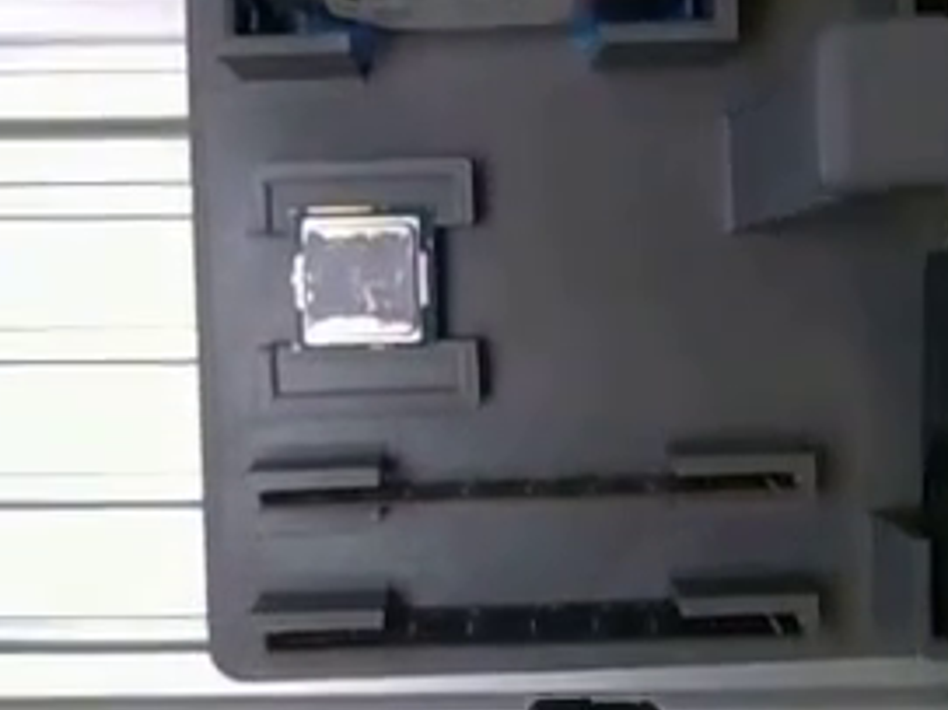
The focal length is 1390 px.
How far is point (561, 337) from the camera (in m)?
0.37
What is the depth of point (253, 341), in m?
0.36
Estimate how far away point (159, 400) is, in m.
0.37
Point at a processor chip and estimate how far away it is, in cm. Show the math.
Position in the image: (362, 260)
Edge pixels: (292, 279), (432, 279)
Span in pixels = 432 − 292 = 140 px
Real span ≈ 3.6 cm
Distance = focal length × real span ÷ span in pixels = 1390 × 3.6 ÷ 140 = 35.7 cm
